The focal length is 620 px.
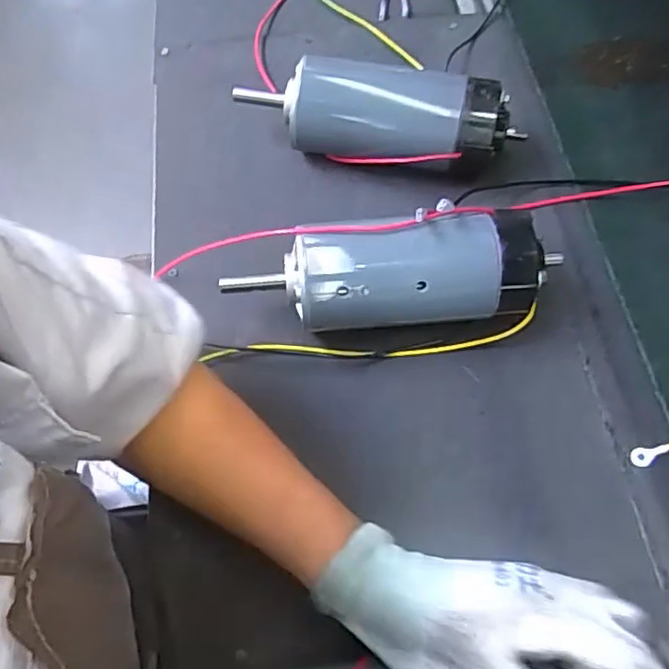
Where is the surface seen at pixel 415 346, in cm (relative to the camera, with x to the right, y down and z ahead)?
(5.6, 0.8, 44.3)

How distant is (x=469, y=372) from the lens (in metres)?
0.434

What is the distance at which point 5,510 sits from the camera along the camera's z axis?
0.614 feet

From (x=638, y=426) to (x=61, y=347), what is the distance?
362 mm

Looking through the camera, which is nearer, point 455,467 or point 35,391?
point 35,391

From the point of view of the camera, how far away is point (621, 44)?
58.7 cm

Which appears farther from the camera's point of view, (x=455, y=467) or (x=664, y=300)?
(x=664, y=300)

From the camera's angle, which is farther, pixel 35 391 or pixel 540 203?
pixel 540 203

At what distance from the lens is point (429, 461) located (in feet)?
1.377

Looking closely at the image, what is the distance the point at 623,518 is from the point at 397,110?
0.319 m

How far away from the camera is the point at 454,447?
42.1cm

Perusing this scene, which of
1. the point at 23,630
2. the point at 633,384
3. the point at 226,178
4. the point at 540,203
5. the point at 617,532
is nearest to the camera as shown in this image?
the point at 23,630

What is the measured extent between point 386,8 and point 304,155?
0.654 feet

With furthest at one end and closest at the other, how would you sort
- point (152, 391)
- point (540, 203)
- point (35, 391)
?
point (540, 203) → point (152, 391) → point (35, 391)

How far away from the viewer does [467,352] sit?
1.453 feet

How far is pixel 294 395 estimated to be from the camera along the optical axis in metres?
0.432

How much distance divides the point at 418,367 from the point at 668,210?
9.71 inches

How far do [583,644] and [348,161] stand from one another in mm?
371

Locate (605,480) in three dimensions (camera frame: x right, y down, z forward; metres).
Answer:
(0.171, 0.092, 0.408)

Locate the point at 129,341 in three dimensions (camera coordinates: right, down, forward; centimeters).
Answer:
(-9.3, 0.3, 27.6)

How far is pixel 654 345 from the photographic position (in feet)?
1.494

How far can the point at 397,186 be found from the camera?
51.5cm
